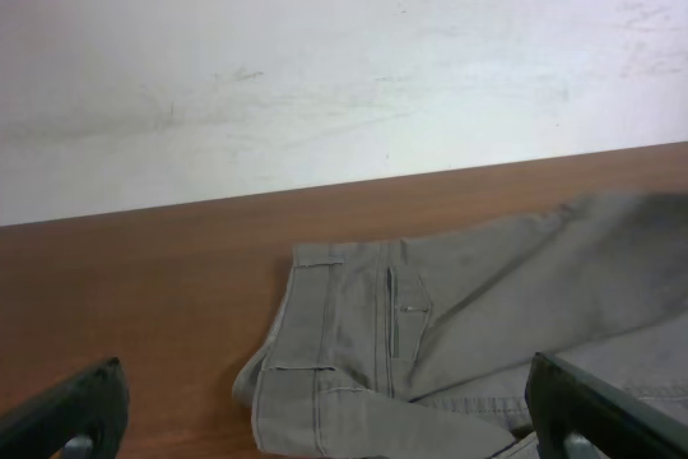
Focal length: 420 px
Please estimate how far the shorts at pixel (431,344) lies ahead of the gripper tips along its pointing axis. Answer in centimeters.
Roughly 18.9 centimeters.
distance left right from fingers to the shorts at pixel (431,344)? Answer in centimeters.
Maybe 8.1 centimeters right.
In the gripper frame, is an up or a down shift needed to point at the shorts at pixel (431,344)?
Go down.
